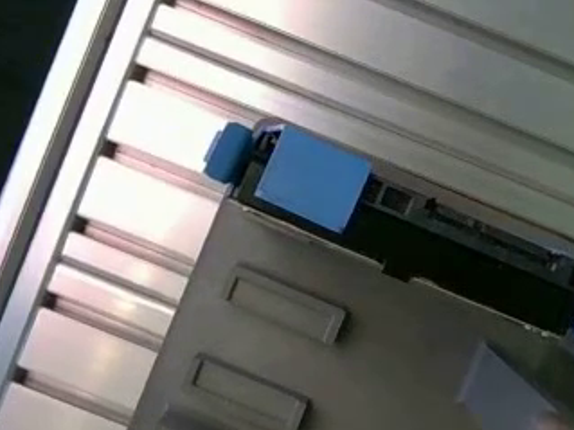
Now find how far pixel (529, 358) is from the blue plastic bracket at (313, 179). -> 0.200 m
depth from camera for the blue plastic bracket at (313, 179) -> 0.187 m
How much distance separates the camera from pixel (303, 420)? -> 0.338 m
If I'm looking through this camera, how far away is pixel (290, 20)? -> 0.349 m
